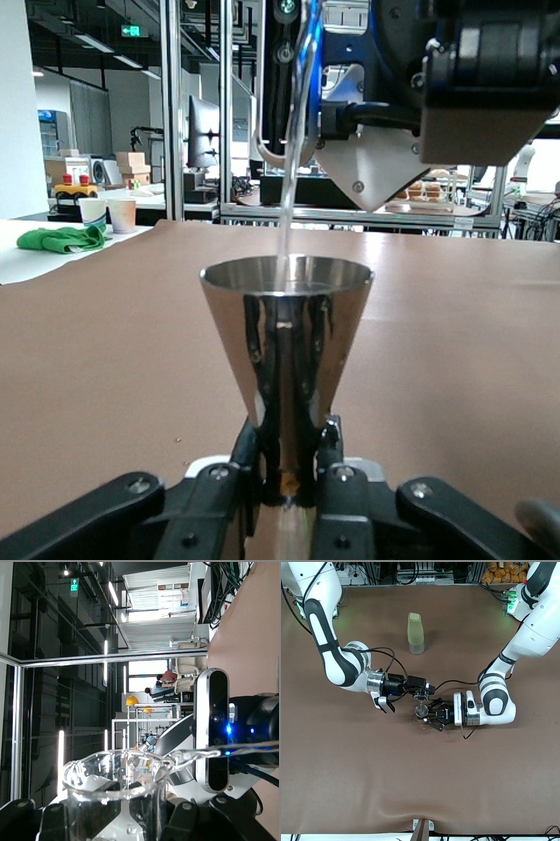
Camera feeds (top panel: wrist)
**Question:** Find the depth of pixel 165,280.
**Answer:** Approximately 74.9cm.

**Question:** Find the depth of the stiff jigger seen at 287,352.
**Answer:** Approximately 10.2cm.

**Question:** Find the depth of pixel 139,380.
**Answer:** Approximately 41.8cm.

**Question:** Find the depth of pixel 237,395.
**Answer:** Approximately 39.3cm.

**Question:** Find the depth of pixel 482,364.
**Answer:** Approximately 45.7cm.

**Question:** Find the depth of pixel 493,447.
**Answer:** Approximately 31.9cm.

